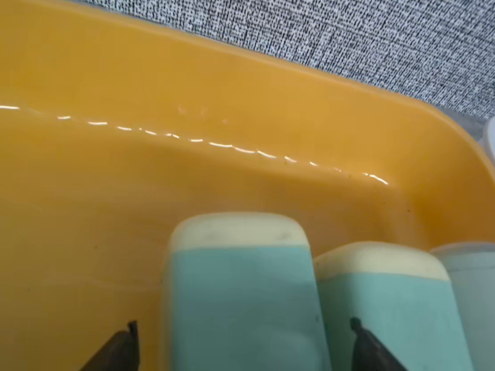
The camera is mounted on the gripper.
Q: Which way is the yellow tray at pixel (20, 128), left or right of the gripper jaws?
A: left
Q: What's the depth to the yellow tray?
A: 18.2 cm
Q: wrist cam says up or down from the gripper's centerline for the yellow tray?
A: up
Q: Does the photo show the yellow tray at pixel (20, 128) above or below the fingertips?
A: above
